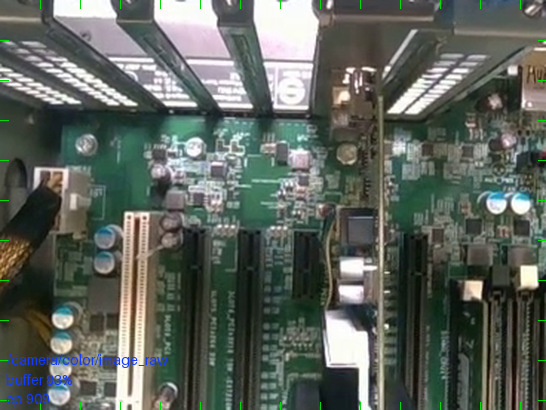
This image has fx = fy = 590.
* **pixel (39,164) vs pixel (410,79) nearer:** Pixel (410,79).
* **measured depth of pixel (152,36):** 0.128 metres.
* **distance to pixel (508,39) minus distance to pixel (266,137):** -0.109 metres.
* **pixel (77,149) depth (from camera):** 0.228 metres.
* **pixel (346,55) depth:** 0.140 metres.
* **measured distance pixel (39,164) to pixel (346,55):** 0.140 metres.
